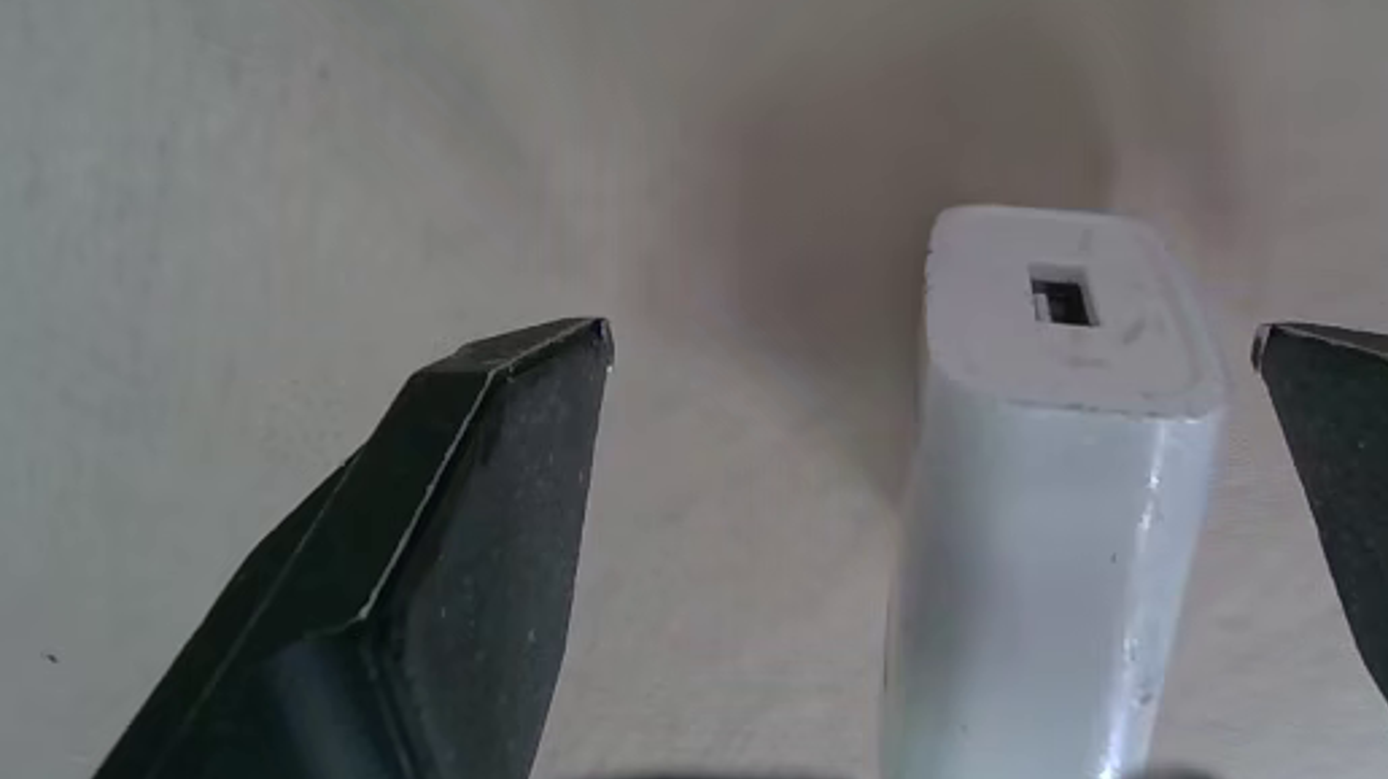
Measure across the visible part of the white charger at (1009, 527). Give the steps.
Actual size ≈ 2.3 cm
Opposite edges: (904, 516), (1196, 547)
Apparent size = sqrt((1196 - 904)^2 + (547 - 516)^2) = 294 px
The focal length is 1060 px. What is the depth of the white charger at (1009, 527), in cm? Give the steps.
Distance = focal length * actual size / apparent size = 1060 * 2.3 / 294 = 8.3 cm
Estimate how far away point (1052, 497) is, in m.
0.078
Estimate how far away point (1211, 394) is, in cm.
7.6
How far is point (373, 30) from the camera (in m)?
0.112
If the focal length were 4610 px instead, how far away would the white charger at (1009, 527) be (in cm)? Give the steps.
Distance = focal length * actual size / apparent size = 4610 * 2.3 / 294 = 36.1 cm
